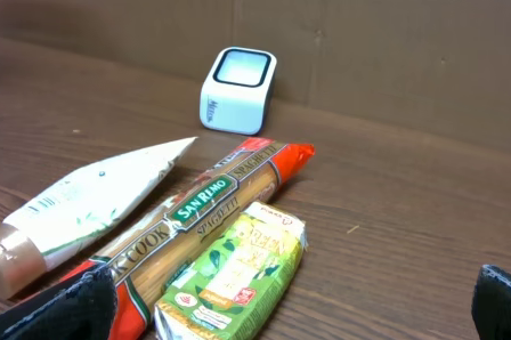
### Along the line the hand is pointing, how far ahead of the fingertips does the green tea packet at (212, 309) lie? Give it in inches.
4.1

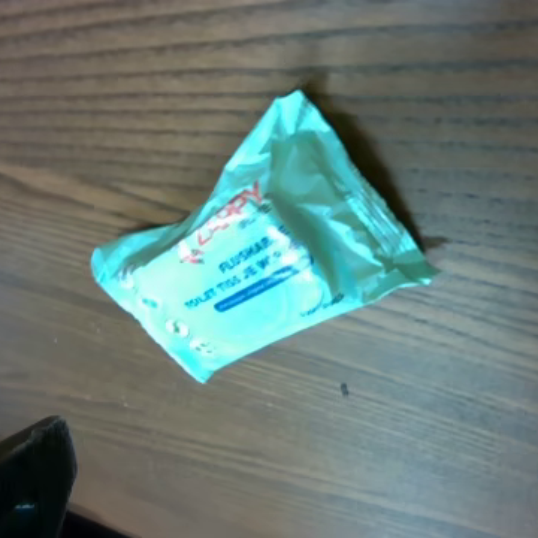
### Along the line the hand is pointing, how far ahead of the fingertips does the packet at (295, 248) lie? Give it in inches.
2.8

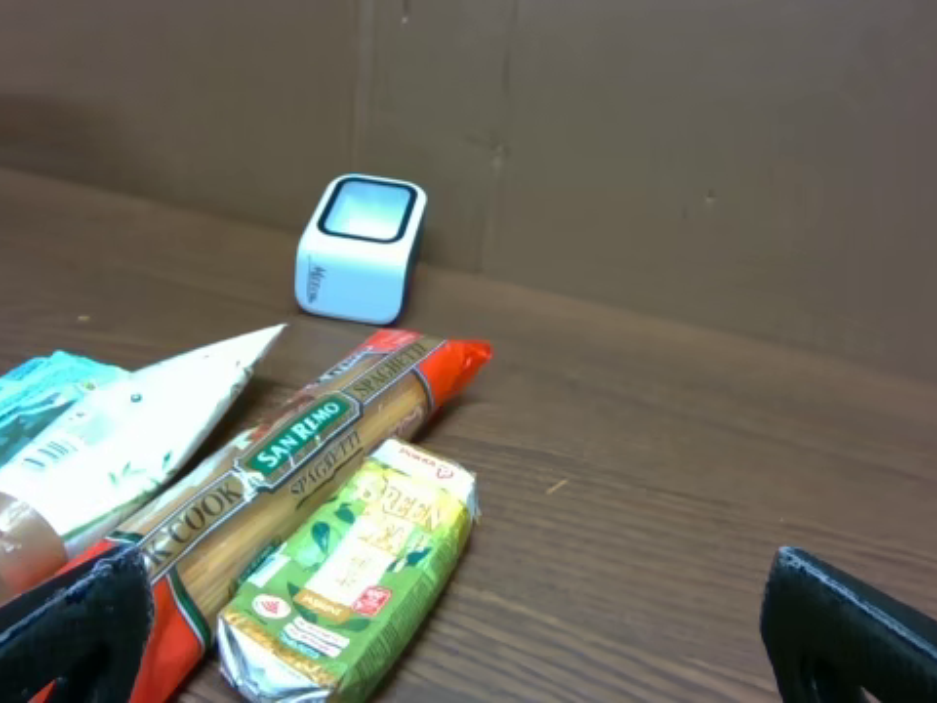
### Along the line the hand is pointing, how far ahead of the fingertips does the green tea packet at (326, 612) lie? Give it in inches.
4.3

